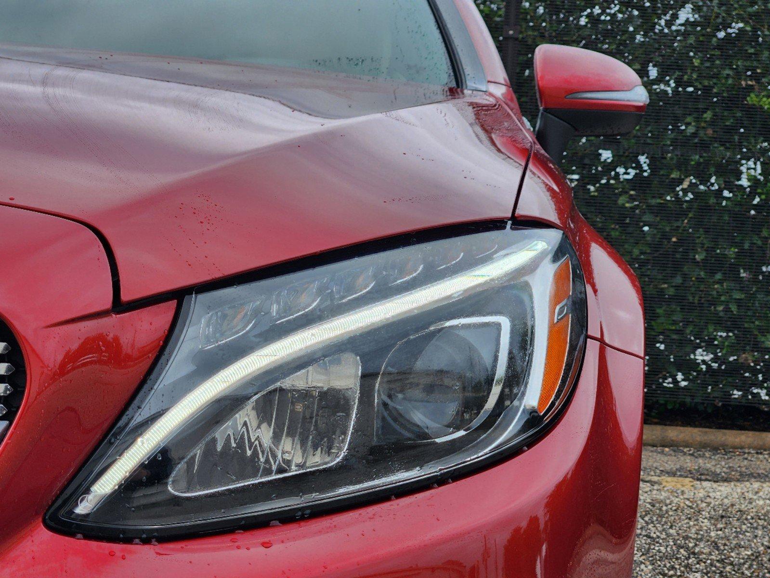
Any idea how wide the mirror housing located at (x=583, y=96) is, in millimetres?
Approximately 216 millimetres
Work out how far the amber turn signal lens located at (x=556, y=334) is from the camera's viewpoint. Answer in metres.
Approximately 1.148 metres
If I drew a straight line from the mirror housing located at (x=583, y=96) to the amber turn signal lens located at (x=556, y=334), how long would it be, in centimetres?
Approximately 103.0 centimetres
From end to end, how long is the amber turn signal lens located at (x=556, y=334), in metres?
Approximately 0.165 metres
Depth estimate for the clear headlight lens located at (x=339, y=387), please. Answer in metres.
Approximately 1.061 metres
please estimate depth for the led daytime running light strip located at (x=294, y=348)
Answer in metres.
Approximately 1.052 metres
